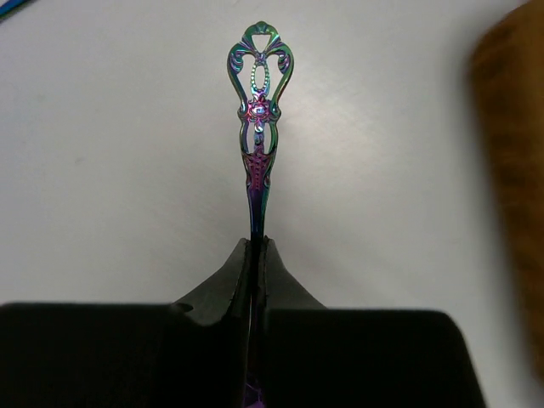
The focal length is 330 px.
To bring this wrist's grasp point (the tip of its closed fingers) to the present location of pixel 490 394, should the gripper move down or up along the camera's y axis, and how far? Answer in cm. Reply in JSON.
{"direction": "down", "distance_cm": 12.4}

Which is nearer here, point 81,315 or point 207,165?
point 81,315

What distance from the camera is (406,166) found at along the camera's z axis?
22.6 centimetres

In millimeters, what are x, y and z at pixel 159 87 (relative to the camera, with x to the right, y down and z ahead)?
(-75, -81, 221)

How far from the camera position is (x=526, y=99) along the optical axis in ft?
0.549

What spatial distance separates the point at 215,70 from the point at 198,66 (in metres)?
0.012

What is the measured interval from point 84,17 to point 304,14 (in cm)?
14.4

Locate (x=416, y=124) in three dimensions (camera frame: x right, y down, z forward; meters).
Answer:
(0.096, -0.057, 0.221)

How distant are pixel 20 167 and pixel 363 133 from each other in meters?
0.239

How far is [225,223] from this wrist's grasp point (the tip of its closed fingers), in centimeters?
8.9

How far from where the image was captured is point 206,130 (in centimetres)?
22.4

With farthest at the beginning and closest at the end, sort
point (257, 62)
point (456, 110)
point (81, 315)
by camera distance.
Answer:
point (456, 110), point (257, 62), point (81, 315)

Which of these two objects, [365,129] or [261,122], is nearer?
[261,122]

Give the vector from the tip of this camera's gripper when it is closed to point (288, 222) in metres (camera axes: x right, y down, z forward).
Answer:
(0.018, -0.007, 0.083)

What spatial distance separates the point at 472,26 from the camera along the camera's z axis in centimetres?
21.1

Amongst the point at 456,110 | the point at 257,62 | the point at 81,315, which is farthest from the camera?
the point at 456,110

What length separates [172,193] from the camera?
9.11 inches

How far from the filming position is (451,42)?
0.213m

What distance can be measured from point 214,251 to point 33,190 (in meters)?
0.135

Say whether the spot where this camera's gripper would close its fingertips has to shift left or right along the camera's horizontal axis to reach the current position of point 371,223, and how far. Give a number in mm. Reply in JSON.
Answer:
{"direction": "right", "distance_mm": 75}

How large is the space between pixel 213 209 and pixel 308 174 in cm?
7.0

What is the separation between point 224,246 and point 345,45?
15.7 centimetres

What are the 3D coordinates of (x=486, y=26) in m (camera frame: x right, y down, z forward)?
(0.137, -0.117, 0.211)

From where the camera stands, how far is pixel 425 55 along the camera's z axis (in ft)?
0.704

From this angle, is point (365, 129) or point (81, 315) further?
point (365, 129)

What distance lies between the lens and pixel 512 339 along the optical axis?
0.242 meters

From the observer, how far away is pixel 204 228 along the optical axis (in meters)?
0.235
